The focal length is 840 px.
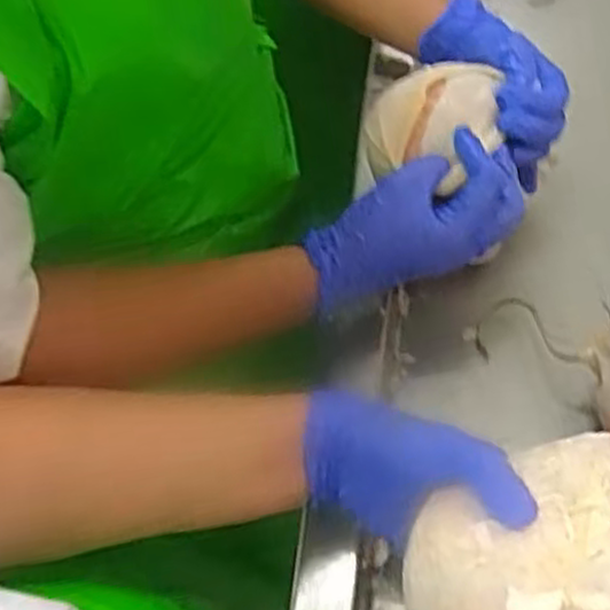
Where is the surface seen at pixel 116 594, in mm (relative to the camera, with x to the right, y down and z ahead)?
(-86, 139, 450)

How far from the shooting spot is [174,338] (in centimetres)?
49.5

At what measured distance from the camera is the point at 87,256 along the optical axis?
52.8cm

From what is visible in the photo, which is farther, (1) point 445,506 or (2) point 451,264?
(2) point 451,264

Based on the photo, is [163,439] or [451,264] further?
[451,264]

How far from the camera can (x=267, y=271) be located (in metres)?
0.507

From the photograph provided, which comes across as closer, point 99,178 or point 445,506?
point 445,506

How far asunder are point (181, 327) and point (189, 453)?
0.092 metres

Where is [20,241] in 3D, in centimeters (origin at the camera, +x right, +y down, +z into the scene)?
(-13.3, -3.3, 44.3)

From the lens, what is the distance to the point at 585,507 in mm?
385

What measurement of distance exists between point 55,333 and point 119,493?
3.94 inches

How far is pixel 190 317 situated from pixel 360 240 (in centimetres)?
10.4

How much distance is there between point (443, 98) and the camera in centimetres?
53.7

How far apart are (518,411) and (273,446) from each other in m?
0.246

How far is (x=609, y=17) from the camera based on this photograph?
2.561 feet

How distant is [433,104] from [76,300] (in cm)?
24.4

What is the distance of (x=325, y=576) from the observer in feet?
1.622

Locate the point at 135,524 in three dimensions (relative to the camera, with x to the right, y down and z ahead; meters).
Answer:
(-0.075, 0.102, 0.432)

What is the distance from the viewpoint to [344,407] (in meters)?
0.455

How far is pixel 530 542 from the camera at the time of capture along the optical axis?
1.286 ft

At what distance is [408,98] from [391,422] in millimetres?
222

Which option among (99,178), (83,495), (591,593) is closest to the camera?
(591,593)

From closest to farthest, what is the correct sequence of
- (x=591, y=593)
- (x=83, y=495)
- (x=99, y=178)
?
(x=591, y=593)
(x=83, y=495)
(x=99, y=178)
